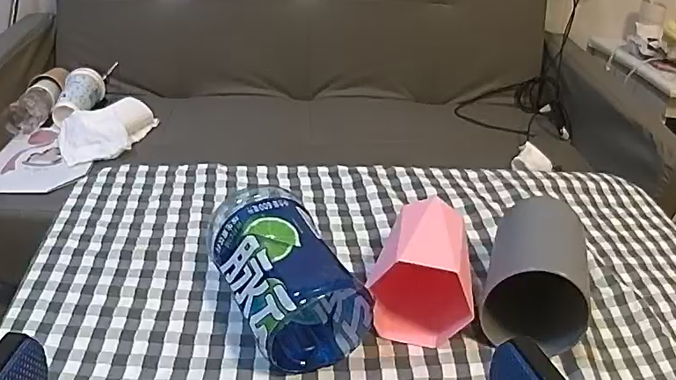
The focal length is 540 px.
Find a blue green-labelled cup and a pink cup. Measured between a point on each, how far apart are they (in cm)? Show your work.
Blue green-labelled cup: pixel (288, 279), depth ~ 28.0 cm
Pink cup: pixel (420, 279), depth ~ 30.2 cm
Offset across the image ~ 7.8 cm
Depth offset = 30.2 - 28.0 = 2.2 cm
Straight-line distance = sqrt(offset across the image**2 + depth offset**2) = sqrt(7.8**2 + 2.2**2) = 8.1 cm
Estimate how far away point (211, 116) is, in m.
1.103
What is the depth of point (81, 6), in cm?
114.1
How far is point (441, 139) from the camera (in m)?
1.028
